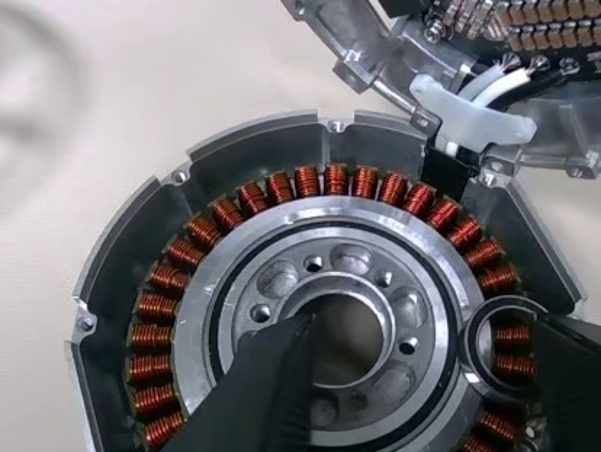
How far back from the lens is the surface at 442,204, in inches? Around 4.7 inches
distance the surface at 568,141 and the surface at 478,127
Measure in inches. Around 0.6 inches
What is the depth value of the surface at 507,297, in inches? Around 4.1 inches
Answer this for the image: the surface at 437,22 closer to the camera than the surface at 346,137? Yes
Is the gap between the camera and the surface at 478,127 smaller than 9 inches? Yes
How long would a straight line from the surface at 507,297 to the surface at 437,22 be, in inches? Around 2.0 inches
